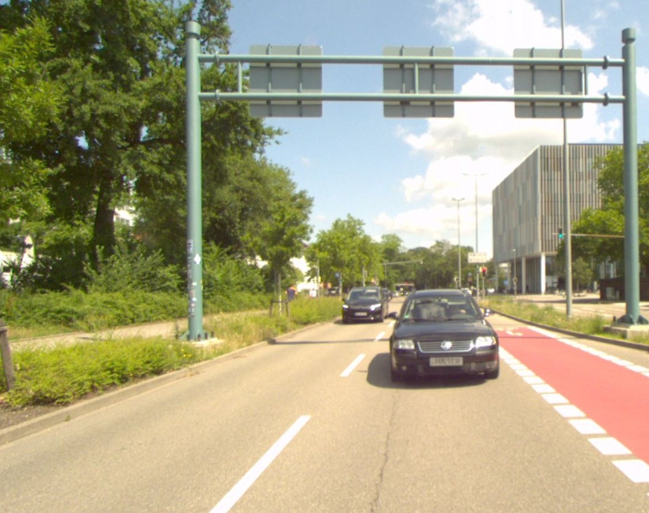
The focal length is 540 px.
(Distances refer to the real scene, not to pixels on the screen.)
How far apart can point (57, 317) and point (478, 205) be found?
39297 mm

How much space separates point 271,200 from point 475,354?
111 ft

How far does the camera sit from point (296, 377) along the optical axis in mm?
10280

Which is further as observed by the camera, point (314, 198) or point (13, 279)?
point (314, 198)

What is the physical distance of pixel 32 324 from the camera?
60.5 ft

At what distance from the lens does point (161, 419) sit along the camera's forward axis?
759cm

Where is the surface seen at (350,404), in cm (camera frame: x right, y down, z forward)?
(43, 213, 765)

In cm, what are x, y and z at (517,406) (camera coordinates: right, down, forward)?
(261, 201, 680)

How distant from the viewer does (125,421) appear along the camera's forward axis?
7.61 meters

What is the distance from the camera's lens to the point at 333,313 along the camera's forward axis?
85.4 ft

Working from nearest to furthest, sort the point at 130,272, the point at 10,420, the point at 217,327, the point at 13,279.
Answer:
1. the point at 10,420
2. the point at 217,327
3. the point at 130,272
4. the point at 13,279

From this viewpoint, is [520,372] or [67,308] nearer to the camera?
[520,372]

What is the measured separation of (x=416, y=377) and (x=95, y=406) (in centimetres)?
467

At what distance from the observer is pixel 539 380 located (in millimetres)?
8466

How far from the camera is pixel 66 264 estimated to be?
90.0 ft

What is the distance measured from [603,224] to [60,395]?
48620 mm

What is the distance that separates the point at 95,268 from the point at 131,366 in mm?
16681

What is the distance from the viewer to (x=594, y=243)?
154ft

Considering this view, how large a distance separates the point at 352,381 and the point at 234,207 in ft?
92.2

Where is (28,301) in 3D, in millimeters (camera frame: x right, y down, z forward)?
(-9238, 1543, 19213)

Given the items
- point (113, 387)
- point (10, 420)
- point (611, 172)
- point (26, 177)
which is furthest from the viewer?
point (611, 172)

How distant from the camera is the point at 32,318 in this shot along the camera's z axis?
738 inches

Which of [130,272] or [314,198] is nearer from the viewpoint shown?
[130,272]
